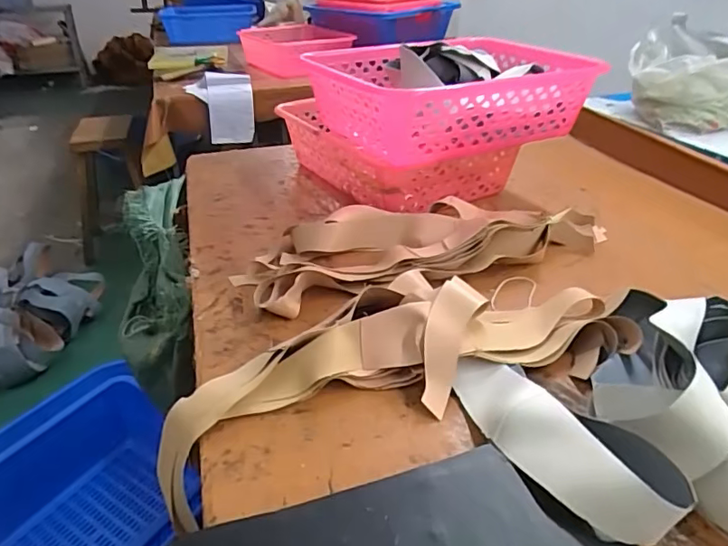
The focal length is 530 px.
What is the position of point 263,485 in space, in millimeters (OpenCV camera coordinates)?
(-83, 173, 452)

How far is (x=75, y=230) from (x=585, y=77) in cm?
194.7

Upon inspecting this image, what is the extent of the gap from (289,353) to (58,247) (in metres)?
1.817

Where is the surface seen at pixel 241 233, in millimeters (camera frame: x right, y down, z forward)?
(-189, -63, 811)

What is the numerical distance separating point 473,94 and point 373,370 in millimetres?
388

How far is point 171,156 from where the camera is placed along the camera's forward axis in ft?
5.163

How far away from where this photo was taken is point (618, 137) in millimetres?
1106

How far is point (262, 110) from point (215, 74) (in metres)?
0.171

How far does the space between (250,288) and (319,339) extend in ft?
0.603

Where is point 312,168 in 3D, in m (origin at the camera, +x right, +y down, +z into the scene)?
(-0.105, -0.215, 1.060)

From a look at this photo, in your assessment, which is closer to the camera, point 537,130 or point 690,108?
point 537,130

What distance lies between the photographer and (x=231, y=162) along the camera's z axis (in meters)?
1.056

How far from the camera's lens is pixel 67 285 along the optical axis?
62.34 inches

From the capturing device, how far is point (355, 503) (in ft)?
1.374

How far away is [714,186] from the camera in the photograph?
918 mm

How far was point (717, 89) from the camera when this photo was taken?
974mm

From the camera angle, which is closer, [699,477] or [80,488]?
[699,477]

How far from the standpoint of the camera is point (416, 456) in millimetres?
476

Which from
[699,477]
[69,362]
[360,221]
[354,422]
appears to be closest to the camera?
[699,477]

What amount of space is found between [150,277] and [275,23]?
4.404 feet

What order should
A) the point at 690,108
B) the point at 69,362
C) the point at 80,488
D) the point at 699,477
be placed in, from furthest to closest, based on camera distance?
the point at 69,362, the point at 80,488, the point at 690,108, the point at 699,477

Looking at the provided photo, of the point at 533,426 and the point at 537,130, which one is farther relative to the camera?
the point at 537,130

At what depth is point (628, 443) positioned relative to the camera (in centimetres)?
43.2
